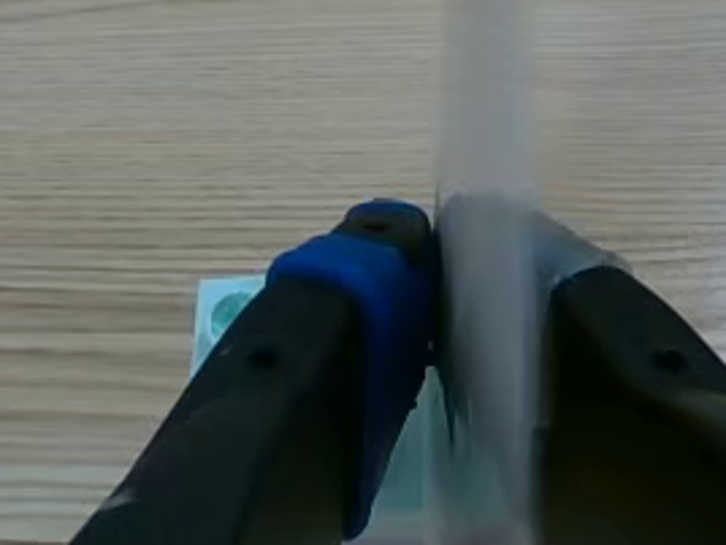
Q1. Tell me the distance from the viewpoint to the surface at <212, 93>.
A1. 21.3cm

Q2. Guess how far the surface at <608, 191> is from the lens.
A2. 19.1cm

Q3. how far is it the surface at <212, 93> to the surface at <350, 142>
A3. 3.2cm

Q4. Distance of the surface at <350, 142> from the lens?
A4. 20.4cm

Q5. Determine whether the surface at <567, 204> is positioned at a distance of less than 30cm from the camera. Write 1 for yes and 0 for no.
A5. 1

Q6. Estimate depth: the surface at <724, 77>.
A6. 19.8cm

